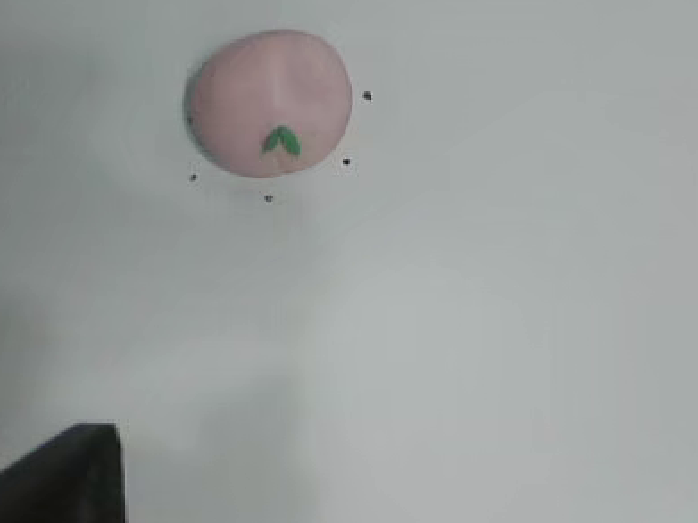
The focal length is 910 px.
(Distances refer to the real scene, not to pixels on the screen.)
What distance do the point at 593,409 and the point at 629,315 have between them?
45mm

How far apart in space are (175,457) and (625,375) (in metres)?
0.18

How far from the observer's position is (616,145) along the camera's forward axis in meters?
0.41

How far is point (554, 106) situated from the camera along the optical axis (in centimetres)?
42.2

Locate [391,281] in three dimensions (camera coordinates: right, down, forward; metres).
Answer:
(0.018, 0.008, 0.390)

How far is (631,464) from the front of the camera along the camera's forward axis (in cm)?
35.6

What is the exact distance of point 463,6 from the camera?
0.45m

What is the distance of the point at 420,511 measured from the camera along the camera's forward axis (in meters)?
0.35

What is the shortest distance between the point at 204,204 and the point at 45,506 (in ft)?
1.03

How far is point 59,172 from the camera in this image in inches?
16.56

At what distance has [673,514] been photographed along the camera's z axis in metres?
0.35

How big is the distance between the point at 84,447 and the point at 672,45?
0.39 m

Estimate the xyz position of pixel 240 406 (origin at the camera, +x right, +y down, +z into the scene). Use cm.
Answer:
(-4.3, 5.8, 37.2)

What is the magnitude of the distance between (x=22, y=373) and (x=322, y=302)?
4.78 inches

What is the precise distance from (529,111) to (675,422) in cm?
15.5

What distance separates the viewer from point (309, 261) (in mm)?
396

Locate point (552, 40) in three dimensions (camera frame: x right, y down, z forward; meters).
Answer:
(0.098, -0.107, 0.437)

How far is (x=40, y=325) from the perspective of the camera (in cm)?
39.1
